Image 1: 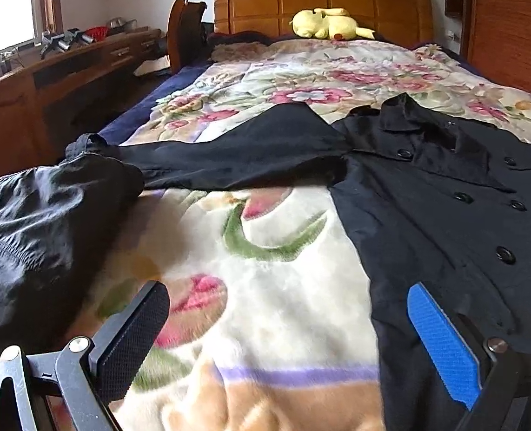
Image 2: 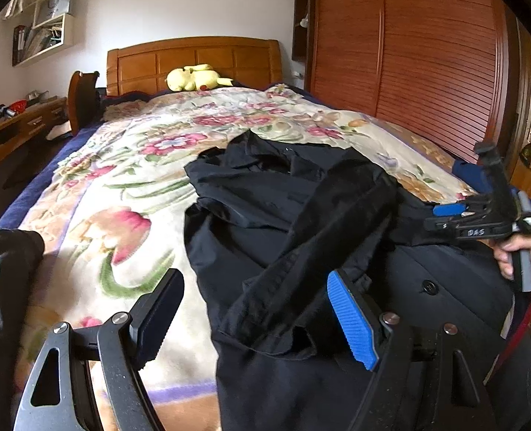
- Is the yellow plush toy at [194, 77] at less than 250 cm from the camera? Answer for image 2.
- yes
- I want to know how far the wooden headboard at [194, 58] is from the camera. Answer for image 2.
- About 136.3 cm.
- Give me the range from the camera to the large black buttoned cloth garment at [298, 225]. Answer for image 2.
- Around 28.1 cm.
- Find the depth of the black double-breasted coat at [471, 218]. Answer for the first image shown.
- About 25.0 cm.
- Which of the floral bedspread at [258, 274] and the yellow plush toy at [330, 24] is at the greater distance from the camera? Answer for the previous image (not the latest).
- The yellow plush toy is the more distant one.
